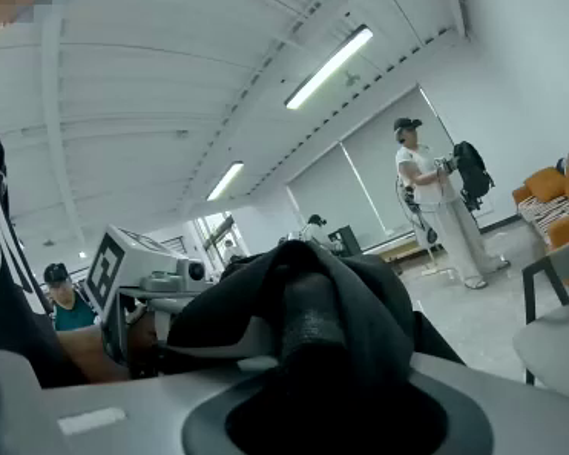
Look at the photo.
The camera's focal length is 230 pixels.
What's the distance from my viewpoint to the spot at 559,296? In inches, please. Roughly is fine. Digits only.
17
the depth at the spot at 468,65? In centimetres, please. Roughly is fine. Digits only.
219
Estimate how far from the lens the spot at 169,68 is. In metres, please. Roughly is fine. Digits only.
1.83
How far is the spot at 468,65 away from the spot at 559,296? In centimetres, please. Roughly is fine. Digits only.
347
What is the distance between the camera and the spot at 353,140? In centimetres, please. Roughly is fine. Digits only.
402
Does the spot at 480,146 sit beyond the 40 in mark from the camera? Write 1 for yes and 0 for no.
1
